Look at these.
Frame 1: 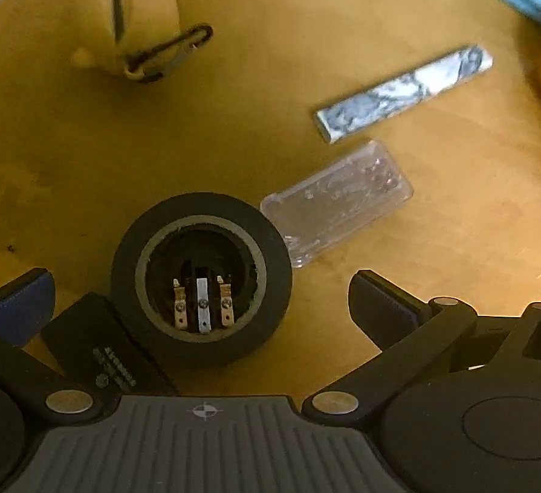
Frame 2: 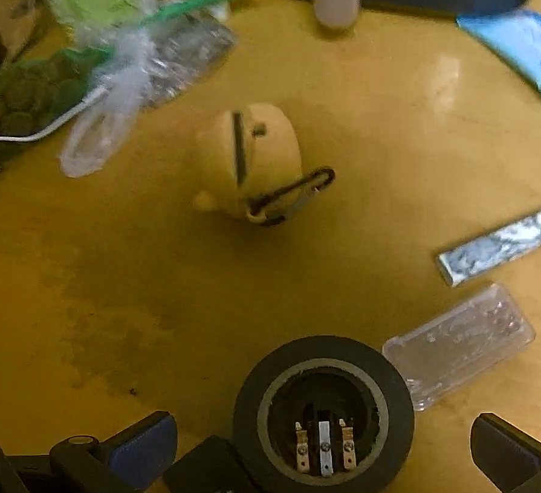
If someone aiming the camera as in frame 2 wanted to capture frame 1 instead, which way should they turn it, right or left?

right

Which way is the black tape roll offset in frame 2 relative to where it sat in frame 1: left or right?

right

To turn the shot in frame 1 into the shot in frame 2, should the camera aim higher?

yes

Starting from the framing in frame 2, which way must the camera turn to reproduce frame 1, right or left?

right

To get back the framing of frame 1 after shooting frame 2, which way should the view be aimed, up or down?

down

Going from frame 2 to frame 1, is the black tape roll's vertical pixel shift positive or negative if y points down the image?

negative

